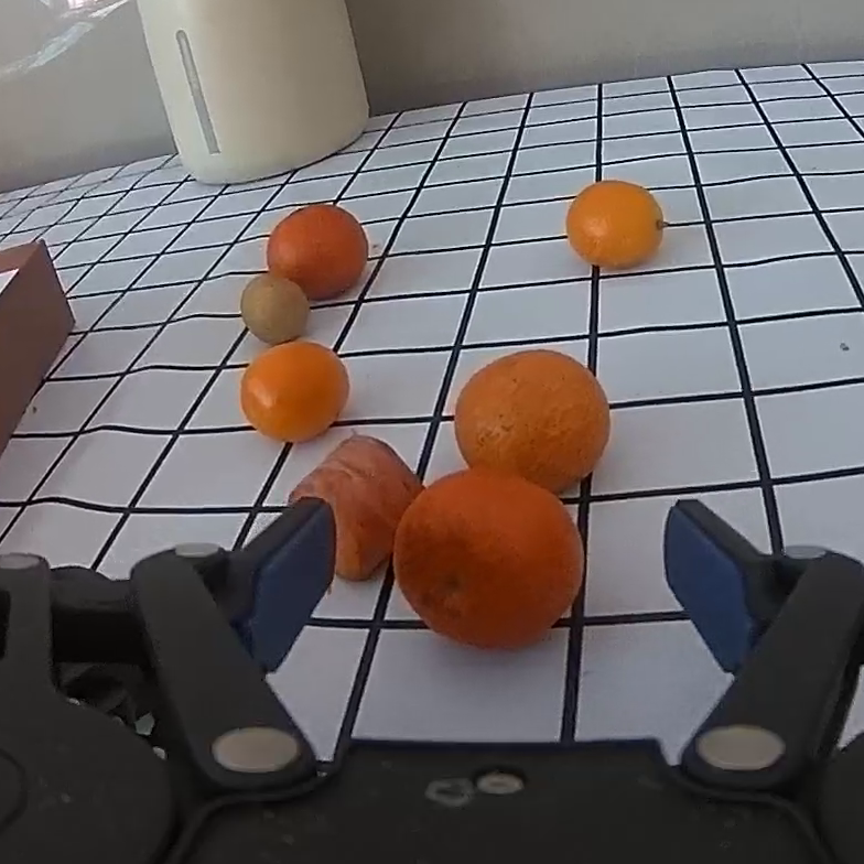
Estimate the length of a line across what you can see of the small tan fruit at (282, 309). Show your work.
Physical size ≈ 2.7 cm
Endpoints: (240, 309), (309, 309)
Size in the image = 309 − 240 = 69 px
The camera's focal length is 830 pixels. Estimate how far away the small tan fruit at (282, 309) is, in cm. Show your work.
Depth = focal length × physical size / size in the image = 830 × 2.7 / 69 = 32.5 cm
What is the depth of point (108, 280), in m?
0.408
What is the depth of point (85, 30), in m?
0.596
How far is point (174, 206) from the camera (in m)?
0.490
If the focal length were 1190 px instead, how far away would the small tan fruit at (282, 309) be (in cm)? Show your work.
Depth = focal length × physical size / size in the image = 1190 × 2.7 / 69 = 46.6 cm
